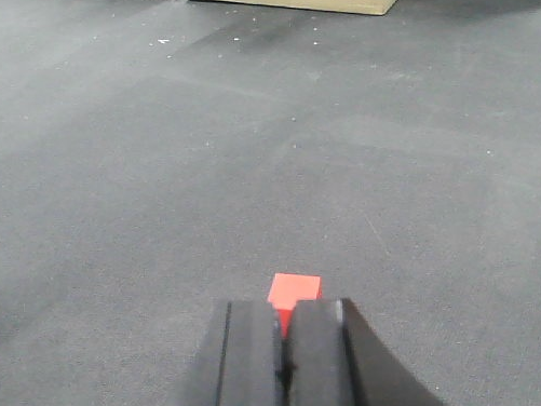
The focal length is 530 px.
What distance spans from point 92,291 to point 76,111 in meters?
0.37

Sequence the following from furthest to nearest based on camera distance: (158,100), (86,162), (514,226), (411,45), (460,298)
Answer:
(411,45)
(158,100)
(86,162)
(514,226)
(460,298)

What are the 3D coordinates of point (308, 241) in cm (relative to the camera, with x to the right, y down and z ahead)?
(3.4, 3.5, 48.3)

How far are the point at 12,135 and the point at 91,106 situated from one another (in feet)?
0.36

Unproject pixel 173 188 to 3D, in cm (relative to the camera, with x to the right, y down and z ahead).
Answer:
(-10.3, -1.6, 57.2)

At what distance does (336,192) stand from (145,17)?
71.2 centimetres

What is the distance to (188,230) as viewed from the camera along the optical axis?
1.675 ft

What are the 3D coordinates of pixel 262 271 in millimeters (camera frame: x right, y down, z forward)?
(-6, 58, 457)

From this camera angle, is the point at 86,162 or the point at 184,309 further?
the point at 86,162

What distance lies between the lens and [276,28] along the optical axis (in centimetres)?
95.8

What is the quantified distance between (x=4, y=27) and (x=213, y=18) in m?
0.42

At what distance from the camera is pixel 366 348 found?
0.323ft

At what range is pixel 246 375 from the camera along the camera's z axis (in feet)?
0.30

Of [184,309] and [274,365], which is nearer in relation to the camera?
[274,365]

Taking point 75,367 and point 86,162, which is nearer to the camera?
point 75,367

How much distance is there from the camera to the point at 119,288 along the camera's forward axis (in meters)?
0.45

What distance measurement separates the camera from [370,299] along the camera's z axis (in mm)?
422

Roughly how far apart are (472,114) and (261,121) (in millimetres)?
259

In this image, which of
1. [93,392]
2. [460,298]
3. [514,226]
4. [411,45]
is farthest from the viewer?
[411,45]

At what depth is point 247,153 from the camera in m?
0.62

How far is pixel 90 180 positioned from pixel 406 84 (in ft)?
1.42

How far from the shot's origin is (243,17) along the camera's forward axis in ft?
3.35

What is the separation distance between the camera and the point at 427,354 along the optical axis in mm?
376
